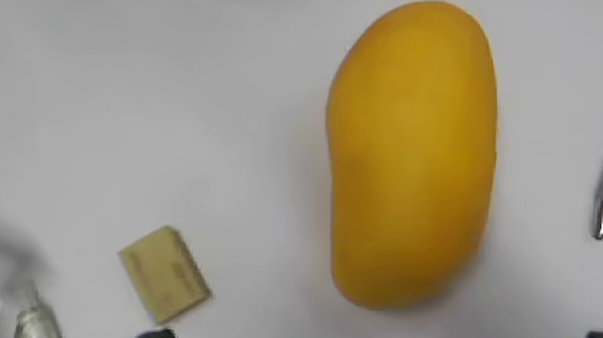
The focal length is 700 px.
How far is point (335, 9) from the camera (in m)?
0.307
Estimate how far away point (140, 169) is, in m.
0.289
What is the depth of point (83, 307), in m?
0.277
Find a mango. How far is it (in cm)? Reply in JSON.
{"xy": [410, 154], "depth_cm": 23.6}
